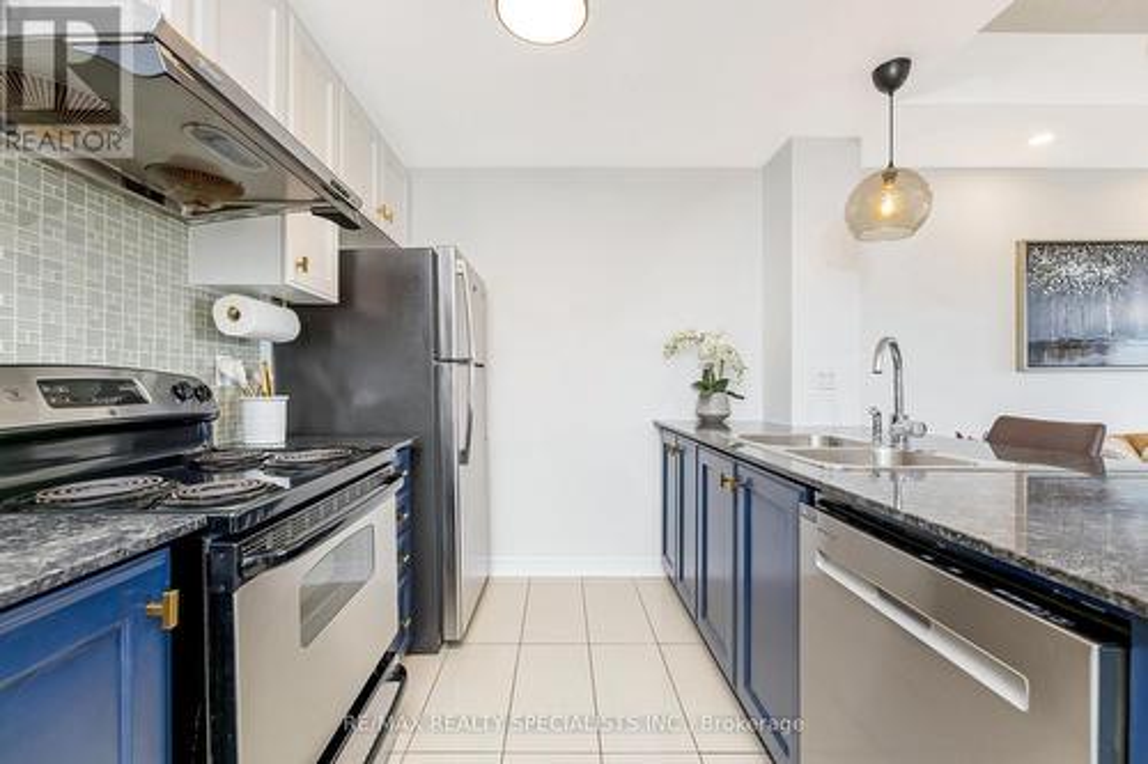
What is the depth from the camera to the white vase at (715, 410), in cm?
293.6
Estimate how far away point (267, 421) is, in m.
1.886
